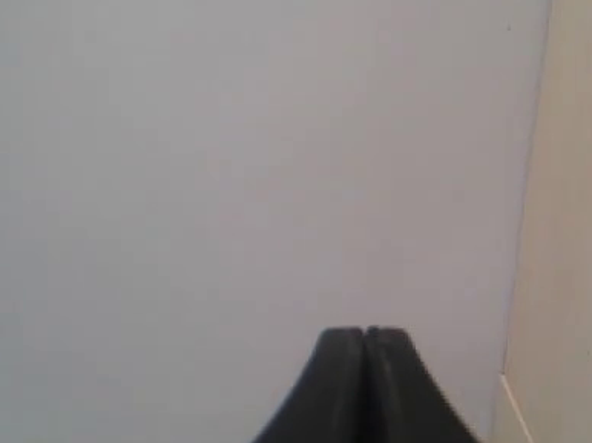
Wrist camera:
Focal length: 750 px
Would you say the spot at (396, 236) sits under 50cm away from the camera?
no
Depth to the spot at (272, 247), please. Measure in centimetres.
68.7cm
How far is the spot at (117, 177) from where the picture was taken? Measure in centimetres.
65.2cm
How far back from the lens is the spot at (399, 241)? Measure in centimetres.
69.2cm
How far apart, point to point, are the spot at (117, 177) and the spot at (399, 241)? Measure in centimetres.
25.5cm
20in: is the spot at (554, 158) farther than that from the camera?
yes
